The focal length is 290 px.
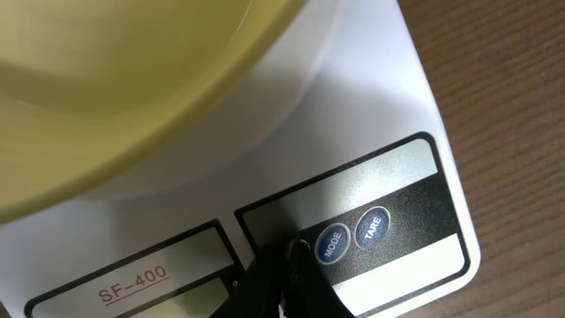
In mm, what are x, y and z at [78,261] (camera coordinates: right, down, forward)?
(-65, 32, 89)

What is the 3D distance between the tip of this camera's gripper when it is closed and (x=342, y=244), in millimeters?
21

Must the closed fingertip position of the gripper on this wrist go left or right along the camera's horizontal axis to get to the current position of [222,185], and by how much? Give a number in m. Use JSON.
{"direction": "left", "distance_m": 0.018}

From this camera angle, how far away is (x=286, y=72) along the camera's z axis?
8.3 cm

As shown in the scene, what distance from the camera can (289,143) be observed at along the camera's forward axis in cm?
8.8

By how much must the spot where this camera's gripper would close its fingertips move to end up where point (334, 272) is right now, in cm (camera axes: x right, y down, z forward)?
(1.8, 0.5, 0.2)

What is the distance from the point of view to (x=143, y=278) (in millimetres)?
92

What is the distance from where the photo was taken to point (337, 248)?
96 millimetres

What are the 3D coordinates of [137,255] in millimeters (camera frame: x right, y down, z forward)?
(-47, 31, 90)

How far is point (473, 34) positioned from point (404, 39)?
0.045m

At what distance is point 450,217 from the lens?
0.097 meters

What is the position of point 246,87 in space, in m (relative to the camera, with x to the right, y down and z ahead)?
(-0.011, -0.020, 0.081)

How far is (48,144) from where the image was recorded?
77 mm

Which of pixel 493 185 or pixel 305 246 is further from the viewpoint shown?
pixel 493 185

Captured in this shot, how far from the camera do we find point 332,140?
90 mm

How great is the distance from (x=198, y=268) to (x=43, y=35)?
7.8 centimetres

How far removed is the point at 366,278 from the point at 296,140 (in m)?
0.054

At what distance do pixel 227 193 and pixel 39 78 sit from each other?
0.059 m

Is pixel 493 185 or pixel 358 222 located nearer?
pixel 358 222

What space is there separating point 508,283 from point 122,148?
154 mm

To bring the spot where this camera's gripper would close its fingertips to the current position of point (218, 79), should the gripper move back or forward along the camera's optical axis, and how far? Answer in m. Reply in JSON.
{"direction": "back", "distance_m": 0.018}

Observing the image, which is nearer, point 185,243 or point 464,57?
point 185,243

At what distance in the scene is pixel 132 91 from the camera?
0.257ft

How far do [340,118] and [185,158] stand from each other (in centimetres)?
4.8

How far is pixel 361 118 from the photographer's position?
0.089 metres
